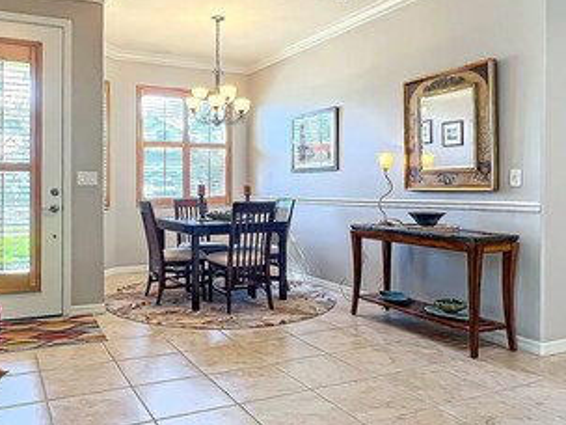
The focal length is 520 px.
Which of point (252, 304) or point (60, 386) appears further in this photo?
point (252, 304)

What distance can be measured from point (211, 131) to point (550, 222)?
4384mm

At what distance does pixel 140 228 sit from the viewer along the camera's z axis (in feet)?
20.9

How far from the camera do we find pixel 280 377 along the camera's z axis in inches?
119

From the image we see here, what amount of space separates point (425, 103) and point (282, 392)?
8.71ft

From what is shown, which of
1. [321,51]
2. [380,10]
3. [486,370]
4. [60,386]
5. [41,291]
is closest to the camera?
[60,386]

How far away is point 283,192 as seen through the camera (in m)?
6.47

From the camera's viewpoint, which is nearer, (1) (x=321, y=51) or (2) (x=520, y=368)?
(2) (x=520, y=368)

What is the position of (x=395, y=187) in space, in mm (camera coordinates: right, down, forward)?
(978, -240, 4761)

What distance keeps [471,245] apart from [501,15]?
1.65m

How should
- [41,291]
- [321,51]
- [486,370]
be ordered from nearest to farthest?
[486,370]
[41,291]
[321,51]

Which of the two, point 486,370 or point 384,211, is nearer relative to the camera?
point 486,370

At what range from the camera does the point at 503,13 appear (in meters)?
3.75

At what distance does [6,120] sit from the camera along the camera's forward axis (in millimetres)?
3834

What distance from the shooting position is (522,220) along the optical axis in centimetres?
371

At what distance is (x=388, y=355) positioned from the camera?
137 inches

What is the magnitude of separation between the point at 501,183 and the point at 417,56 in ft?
4.32

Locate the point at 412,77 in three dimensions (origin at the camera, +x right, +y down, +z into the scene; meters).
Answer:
(1.07, -1.16, 4.49)

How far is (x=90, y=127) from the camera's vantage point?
4.16 m

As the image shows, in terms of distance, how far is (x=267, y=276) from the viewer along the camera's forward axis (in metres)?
4.60

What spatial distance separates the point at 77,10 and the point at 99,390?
307 centimetres

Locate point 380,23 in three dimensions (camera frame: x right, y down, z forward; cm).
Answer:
(88, -176, 483)

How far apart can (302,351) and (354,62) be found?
299cm
